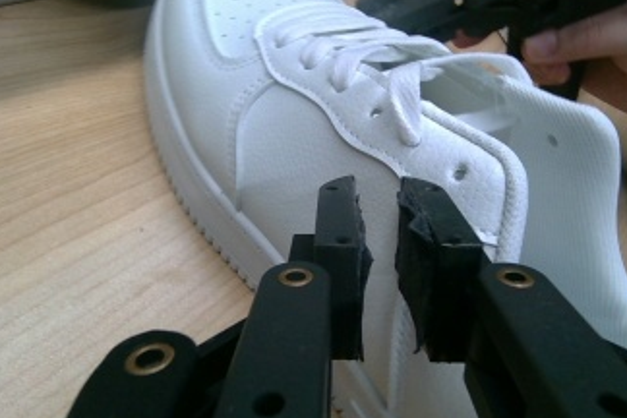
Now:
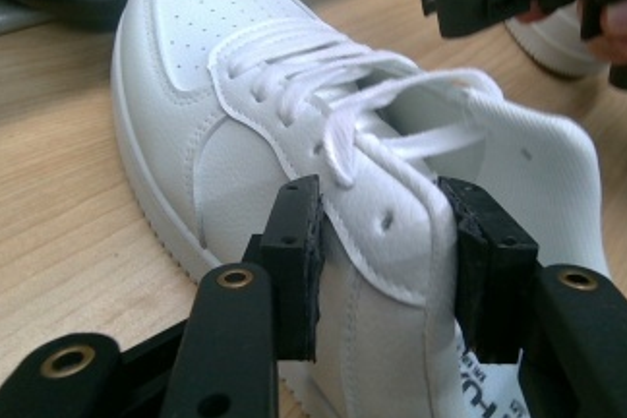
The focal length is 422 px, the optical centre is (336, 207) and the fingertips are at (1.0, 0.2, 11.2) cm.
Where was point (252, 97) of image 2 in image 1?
[301, 65]
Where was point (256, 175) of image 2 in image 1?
[303, 137]
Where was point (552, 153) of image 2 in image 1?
[578, 139]
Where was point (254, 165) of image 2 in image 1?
[301, 128]
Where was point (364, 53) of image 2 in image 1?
[403, 37]
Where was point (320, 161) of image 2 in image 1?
[380, 123]
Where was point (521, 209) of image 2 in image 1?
[544, 196]
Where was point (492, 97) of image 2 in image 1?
[524, 84]
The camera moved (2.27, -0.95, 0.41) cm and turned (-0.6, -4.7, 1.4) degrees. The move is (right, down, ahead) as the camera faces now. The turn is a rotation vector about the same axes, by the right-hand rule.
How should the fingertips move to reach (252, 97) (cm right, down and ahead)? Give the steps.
Match in image 1: (301, 65)
Lens distortion: small
Without the rotation = (301, 65) rotated by (0.6, 4.7, -1.4) degrees = (332, 61)
Shift in x = 332 − 252 = 80 px
Pixels from centre = 332 − 336 = -4 px
Depth = (focal length × move right − pixels from centre × move ahead) ÷ shift = (422 × 2.27 − (-4) × 0.41) ÷ 80 = (957.94 − (-1.64)) ÷ 80 = 959.58 ÷ 80 = 12.0 cm
Right of the camera = (x − centre x) × depth ÷ focal length = (252 − 336) × 12.0 ÷ 422 = -2.4 cm
Down from the camera = (y − centre y) × depth ÷ focal length = (97 − 207) × 12.0 ÷ 422 = -3.1 cm
Offset = (right, down, depth) − fingertips = (-2.4, -3.1, 12.0) − (1.0, 0.2, 11.2) = (-3.4, -3.3, 0.8) cm
Would closing now pinch that exact spot? no
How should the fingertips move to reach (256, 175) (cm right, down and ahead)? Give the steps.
Match in image 1: (303, 137)
Lens distortion: small
Without the rotation = (303, 137) rotated by (0.6, 4.7, -1.4) degrees = (336, 133)
Shift in x = 336 − 256 = 80 px
Pixels from centre = 336 − 336 = 0 px
Depth = (focal length × move right − pixels from centre × move ahead) ÷ shift = (422 × 2.27 − 0 × 0.41) ÷ 80 = (957.94 − 0) ÷ 80 = 957.94 ÷ 80 = 12.0 cm
Right of the camera = (x − centre x) × depth ÷ focal length = (256 − 336) × 12.0 ÷ 422 = -2.3 cm
Down from the camera = (y − centre y) × depth ÷ focal length = (175 − 207) × 12.0 ÷ 422 = -0.9 cm
Offset = (right, down, depth) − fingertips = (-2.3, -0.9, 12.0) − (1.0, 0.2, 11.2) = (-3.3, -1.1, 0.8) cm
Would closing now pinch that exact spot? maybe
